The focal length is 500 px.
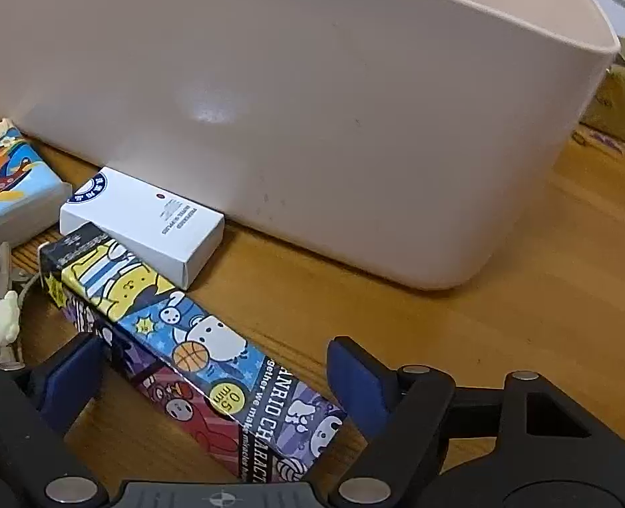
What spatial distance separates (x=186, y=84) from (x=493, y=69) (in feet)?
0.31

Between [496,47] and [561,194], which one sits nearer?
[496,47]

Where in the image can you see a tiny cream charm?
[4,319]

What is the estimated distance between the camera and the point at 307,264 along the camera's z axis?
20.0 centimetres

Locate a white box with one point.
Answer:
(143, 222)

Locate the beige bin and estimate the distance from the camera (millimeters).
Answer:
[259,109], 147 millimeters

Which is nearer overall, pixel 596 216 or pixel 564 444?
pixel 564 444

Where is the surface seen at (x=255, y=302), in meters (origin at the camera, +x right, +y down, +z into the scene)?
(-0.021, 0.018, 0.183)

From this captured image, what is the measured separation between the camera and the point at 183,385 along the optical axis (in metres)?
0.13

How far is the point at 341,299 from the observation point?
0.19 metres

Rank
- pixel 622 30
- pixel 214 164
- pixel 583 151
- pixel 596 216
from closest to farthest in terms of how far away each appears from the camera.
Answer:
pixel 214 164 < pixel 596 216 < pixel 583 151 < pixel 622 30

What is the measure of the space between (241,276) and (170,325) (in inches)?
2.01

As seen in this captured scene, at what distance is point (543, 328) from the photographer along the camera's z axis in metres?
0.20

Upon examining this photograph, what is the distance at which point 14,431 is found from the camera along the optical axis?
6.4 centimetres

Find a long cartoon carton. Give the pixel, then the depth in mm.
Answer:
(200, 355), 137 mm

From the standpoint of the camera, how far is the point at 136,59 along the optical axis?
146mm

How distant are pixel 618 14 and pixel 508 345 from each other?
1.473 ft

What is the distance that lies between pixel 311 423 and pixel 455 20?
0.11 metres

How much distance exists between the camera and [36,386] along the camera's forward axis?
91 millimetres

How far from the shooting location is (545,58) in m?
0.11

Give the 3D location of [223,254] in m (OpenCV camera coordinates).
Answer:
(-0.035, 0.000, 0.195)
